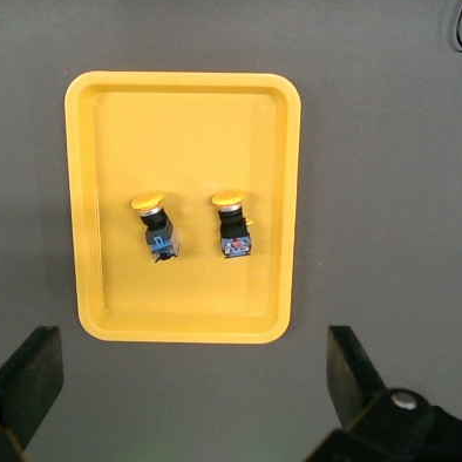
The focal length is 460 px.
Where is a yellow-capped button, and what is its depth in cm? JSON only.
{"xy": [148, 201], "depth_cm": 53.0}
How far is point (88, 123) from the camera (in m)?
0.537
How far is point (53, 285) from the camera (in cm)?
59.8
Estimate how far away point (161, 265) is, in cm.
58.6
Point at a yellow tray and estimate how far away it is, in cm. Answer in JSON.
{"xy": [187, 136], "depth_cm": 54.8}
